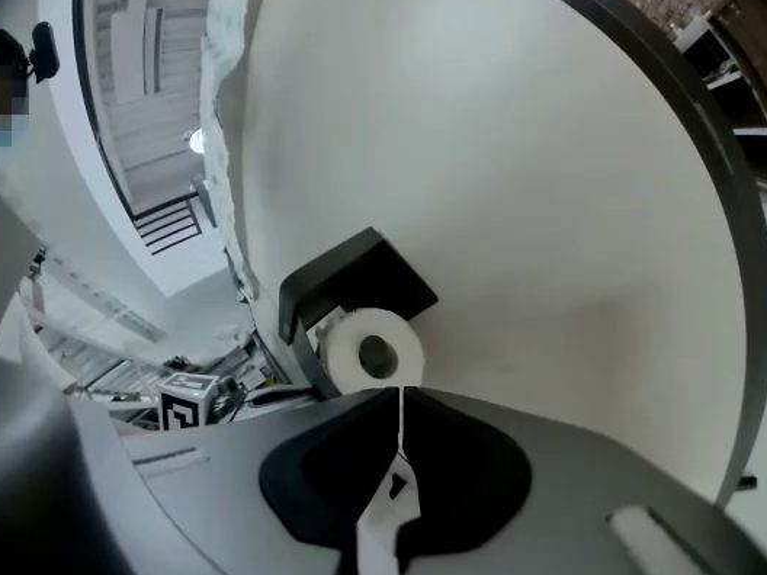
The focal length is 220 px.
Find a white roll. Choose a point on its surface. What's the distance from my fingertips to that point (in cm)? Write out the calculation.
Where the fingertips would meet: at (387, 383), depth ≈ 10.7 cm
White roll: at (408, 372), depth ≈ 19.7 cm
Ahead = object depth - fingertip depth = 19.7 - 10.7 = 9.0 cm
Right of the fingertips ≈ 1.5 cm
Down from the fingertips ≈ 3.4 cm
Total distance = √(ahead² + right² + down²) = √(9.0² + 1.5² + 3.4²) = 9.7 cm
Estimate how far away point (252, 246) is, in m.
0.579
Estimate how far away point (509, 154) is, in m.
0.112
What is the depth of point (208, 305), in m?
2.451
